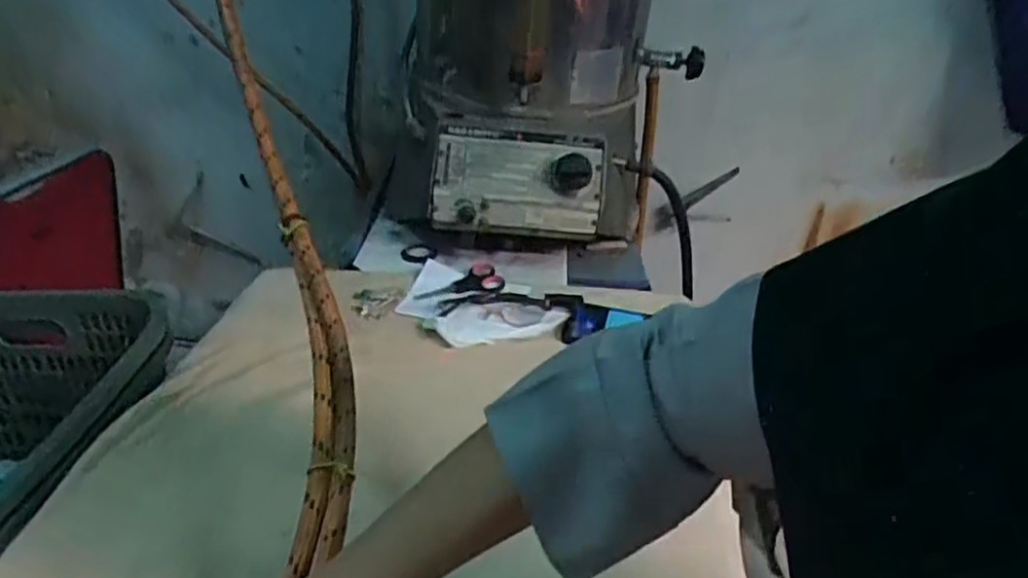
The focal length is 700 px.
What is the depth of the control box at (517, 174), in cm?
91.0
